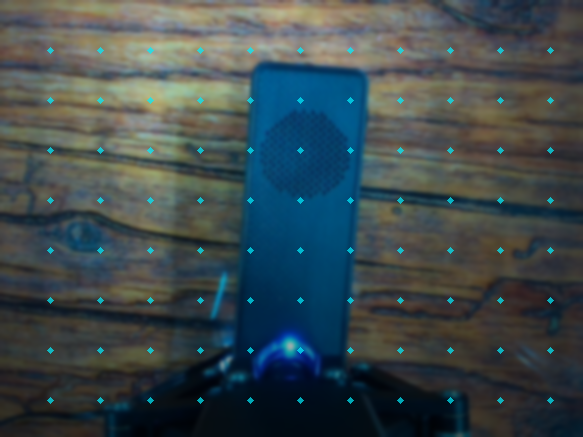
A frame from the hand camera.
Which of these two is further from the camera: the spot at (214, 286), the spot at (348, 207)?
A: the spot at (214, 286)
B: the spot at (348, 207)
A
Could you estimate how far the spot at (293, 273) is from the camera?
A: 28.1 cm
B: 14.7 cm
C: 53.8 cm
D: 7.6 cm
A
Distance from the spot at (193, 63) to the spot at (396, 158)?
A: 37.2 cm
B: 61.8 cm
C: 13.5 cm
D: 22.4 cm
C
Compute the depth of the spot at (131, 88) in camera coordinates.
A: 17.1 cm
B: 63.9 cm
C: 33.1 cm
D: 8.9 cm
C
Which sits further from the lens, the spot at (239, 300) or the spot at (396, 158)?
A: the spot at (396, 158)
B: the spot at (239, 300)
A
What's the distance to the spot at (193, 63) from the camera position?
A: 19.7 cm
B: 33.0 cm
B
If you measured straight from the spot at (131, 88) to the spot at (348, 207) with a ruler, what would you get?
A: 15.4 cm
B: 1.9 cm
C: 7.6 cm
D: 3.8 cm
A
